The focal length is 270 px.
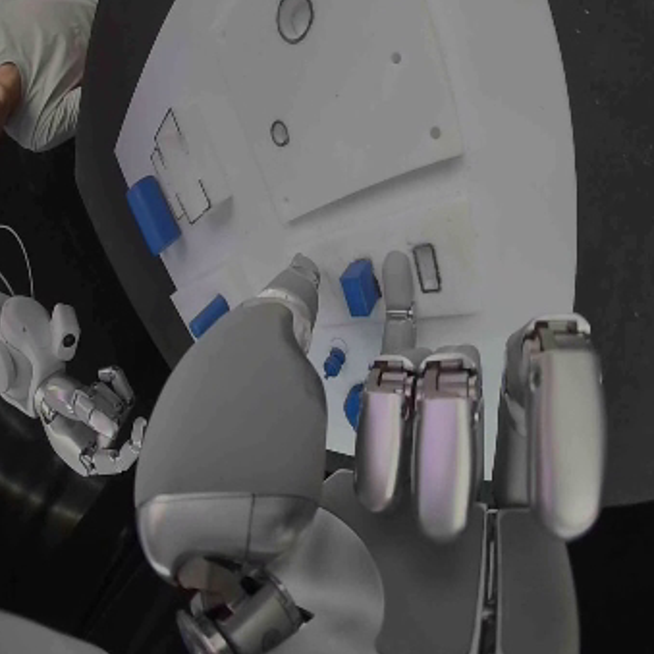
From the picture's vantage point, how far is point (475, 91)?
3.21 inches

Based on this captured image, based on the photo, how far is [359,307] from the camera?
14.7cm

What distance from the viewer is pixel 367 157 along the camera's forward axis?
4.56 inches

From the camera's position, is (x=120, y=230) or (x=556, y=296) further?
(x=120, y=230)

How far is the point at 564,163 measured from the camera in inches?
2.94

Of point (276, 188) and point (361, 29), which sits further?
point (276, 188)

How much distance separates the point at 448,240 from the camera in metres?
0.116

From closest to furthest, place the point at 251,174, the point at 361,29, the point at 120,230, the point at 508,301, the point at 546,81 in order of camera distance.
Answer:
1. the point at 546,81
2. the point at 361,29
3. the point at 508,301
4. the point at 251,174
5. the point at 120,230

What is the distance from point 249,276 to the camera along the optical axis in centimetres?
22.2

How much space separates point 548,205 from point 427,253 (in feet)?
0.205

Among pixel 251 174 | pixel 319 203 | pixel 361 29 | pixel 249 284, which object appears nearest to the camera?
pixel 361 29

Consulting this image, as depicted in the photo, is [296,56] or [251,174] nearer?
[296,56]

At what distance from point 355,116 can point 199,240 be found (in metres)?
0.188

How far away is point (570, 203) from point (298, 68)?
0.138 m

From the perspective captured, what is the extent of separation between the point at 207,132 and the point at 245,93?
0.176ft

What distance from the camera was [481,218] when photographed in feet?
0.356

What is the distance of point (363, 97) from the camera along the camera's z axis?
0.101 m

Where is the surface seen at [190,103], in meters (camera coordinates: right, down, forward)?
(-0.107, -0.136, 0.160)

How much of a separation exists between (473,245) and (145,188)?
10.63 inches

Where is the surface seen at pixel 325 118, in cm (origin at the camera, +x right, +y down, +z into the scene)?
(-0.2, -8.2, 11.5)

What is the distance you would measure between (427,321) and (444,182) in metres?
0.070

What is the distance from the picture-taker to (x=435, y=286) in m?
0.133

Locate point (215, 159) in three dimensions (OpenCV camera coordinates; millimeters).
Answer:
(-84, -98, 172)
